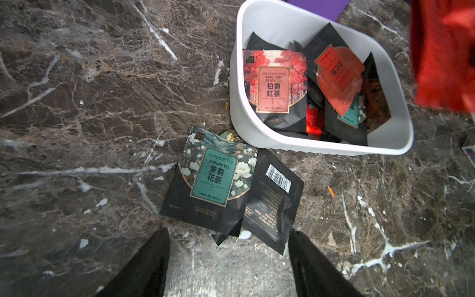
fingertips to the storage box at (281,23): 24.0 centimetres
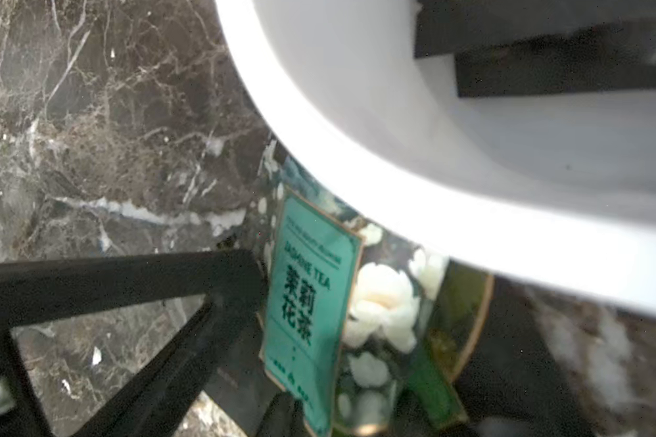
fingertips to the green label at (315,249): 3.2 centimetres
